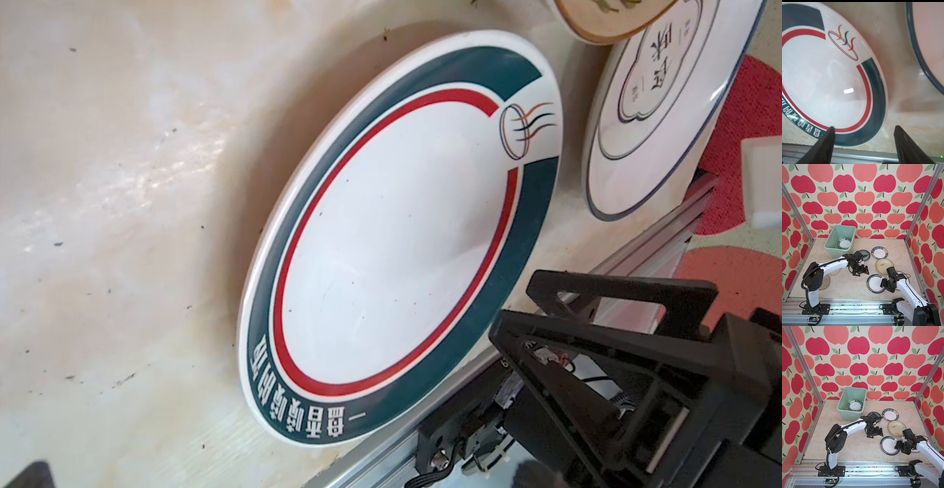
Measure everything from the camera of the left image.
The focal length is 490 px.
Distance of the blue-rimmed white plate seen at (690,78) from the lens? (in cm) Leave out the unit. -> 36.4
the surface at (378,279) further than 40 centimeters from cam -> No
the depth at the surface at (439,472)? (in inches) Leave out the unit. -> 15.1
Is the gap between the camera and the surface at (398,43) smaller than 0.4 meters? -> Yes
